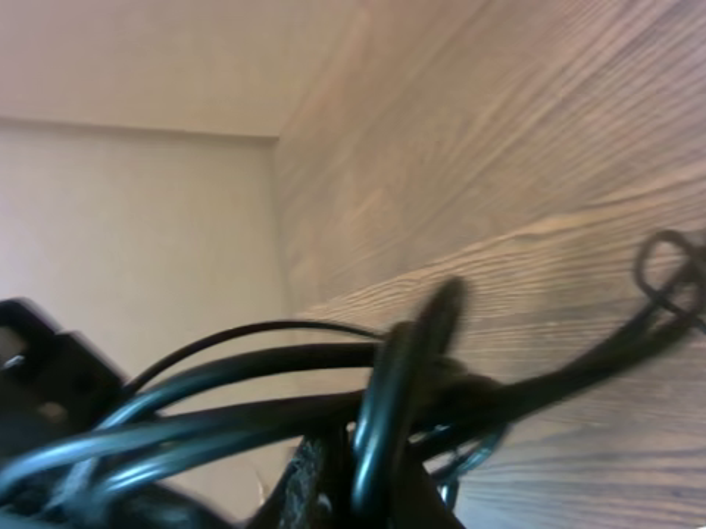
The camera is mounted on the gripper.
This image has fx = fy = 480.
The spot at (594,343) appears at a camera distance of 0.345 meters.
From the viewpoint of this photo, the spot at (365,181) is 0.667 meters away.
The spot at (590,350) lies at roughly 0.348 meters from the camera.
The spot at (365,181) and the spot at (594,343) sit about 0.400 meters from each other.
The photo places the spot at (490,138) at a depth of 0.432 meters.
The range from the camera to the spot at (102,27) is 0.637 meters.
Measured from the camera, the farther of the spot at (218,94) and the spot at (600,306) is the spot at (218,94).
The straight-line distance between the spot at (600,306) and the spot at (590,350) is 0.035 meters.
